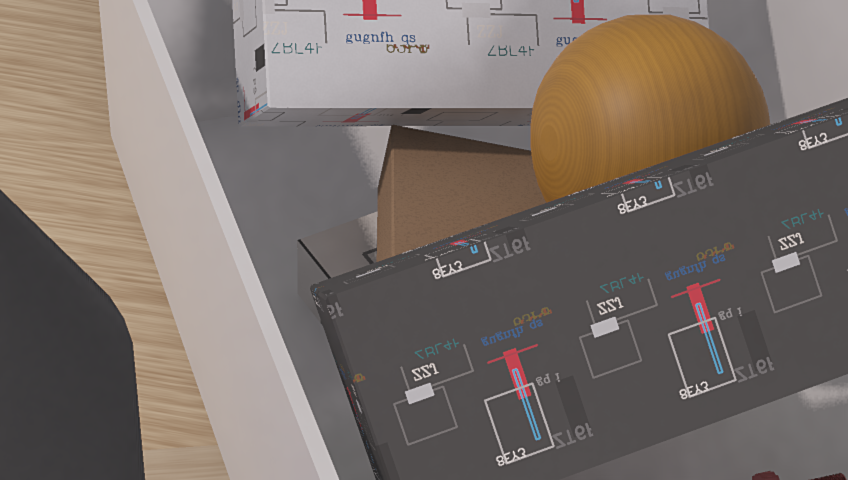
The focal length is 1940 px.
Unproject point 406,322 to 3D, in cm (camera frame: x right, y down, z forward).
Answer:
(-0.5, 2.2, 52.7)

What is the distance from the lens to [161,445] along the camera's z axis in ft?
2.242

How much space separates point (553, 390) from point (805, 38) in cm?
27.4

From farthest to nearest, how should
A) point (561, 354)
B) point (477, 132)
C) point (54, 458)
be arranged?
point (477, 132)
point (561, 354)
point (54, 458)

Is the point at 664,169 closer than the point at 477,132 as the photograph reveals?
Yes

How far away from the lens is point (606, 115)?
0.615m

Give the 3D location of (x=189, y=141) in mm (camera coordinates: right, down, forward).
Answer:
(-75, -32, 620)

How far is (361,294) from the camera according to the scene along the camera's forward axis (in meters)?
0.525

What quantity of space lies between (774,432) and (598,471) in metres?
0.068

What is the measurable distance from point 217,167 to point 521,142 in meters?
0.128

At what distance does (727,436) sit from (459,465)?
18.9 centimetres

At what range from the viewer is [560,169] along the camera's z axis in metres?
0.632

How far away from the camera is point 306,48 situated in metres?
0.681

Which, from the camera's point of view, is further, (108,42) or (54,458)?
(108,42)

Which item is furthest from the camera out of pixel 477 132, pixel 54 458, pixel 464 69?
pixel 477 132

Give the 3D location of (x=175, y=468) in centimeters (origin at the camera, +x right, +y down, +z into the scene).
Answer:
(-8.7, 8.0, 67.5)

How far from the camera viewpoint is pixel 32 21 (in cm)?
87.1

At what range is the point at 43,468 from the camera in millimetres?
359

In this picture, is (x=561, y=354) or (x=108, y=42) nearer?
(x=561, y=354)

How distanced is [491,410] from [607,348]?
0.036 m

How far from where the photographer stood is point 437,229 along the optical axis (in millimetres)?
650

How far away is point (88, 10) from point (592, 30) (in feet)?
1.039

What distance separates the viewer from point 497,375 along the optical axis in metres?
0.531
